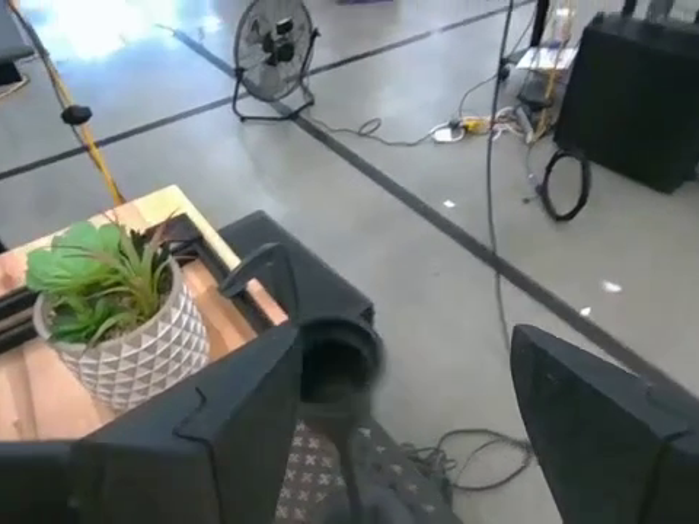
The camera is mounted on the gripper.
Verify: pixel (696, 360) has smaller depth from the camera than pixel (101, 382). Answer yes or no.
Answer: No
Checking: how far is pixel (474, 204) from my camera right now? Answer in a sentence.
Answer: The z-distance from the camera to pixel (474, 204) is 2.08 meters.
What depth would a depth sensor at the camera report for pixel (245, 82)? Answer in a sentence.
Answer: The depth of pixel (245, 82) is 2.49 meters.
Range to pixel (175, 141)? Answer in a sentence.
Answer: The distance from the camera to pixel (175, 141) is 2.48 meters.
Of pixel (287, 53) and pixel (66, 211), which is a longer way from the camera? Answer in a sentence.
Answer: Of pixel (287, 53) and pixel (66, 211), the one sitting further away is pixel (287, 53).
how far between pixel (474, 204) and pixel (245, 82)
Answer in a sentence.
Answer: A straight line from pixel (474, 204) to pixel (245, 82) would be 1.36 meters long.
